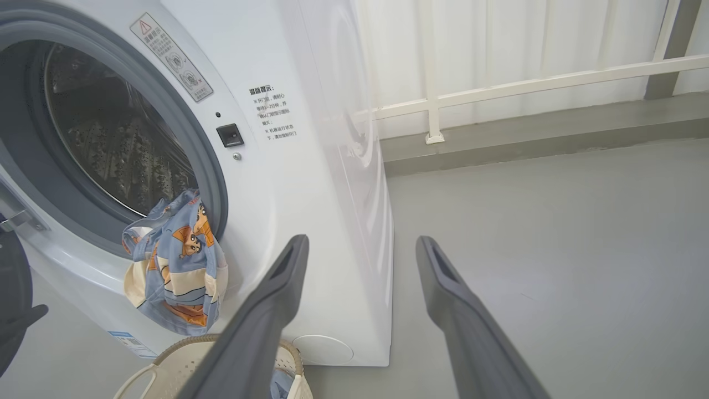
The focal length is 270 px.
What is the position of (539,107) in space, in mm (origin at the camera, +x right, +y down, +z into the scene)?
(761, -462, 1090)

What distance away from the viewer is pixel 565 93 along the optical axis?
104.5 centimetres

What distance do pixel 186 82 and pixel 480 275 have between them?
644 mm

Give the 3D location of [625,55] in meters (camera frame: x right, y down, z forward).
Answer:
(0.956, -0.582, 0.897)

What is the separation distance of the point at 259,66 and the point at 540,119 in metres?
1.23

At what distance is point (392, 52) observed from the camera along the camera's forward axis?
1004mm

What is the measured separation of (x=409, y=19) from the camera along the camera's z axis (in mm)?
936

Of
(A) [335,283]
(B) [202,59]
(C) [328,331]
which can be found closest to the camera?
(B) [202,59]

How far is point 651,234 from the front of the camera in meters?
0.60

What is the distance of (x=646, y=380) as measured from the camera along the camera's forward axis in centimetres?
39.2

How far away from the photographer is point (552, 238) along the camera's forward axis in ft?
2.18

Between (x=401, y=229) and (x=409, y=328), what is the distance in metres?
0.34

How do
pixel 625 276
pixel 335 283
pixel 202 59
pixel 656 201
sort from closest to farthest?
pixel 202 59, pixel 335 283, pixel 625 276, pixel 656 201

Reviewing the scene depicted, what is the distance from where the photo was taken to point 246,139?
279mm

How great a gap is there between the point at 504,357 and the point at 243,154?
293 mm

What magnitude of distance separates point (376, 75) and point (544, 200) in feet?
2.43

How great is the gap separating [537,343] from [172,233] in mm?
620

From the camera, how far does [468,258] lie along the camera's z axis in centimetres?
68.1

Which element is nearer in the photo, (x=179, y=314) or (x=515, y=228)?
(x=179, y=314)

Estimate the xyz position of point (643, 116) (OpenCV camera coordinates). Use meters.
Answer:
(1.032, -0.373, 0.915)

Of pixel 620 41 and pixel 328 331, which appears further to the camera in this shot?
pixel 620 41

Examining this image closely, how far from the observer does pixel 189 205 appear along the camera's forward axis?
39.1 centimetres

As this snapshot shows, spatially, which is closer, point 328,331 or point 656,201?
point 328,331
